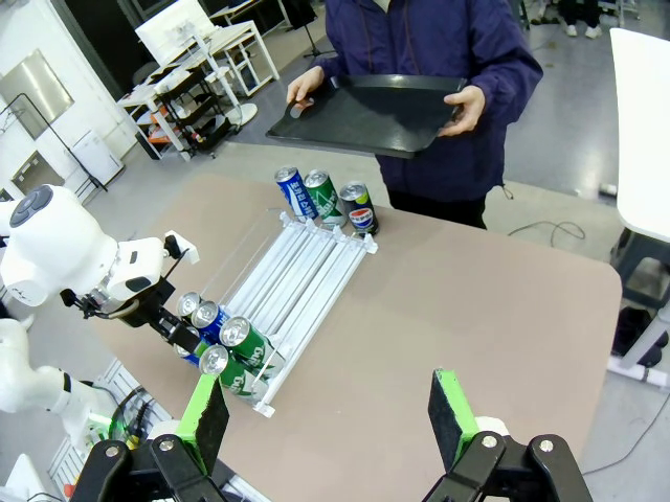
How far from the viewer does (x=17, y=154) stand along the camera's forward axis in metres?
2.650

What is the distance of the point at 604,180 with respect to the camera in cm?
167.1

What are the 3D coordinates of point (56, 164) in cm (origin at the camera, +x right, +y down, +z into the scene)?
(-283.4, -98.6, 303.4)

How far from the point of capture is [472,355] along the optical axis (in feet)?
1.821

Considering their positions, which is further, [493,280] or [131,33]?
[131,33]

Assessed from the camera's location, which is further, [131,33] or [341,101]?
[131,33]

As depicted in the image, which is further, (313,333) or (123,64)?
(123,64)

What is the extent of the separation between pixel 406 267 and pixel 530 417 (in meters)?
0.344

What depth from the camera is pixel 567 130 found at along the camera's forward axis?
1.952 meters

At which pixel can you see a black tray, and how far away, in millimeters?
(377, 110), 634 millimeters

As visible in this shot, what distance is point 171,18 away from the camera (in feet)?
8.053

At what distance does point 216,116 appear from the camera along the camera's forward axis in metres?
3.099

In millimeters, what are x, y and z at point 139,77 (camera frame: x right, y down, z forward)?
(-1969, -1848, 3162)

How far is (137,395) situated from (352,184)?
0.783m

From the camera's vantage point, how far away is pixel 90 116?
316.1 cm

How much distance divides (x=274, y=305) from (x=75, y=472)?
0.820 metres

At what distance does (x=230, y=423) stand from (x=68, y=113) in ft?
12.682

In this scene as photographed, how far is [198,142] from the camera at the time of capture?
2.821 metres
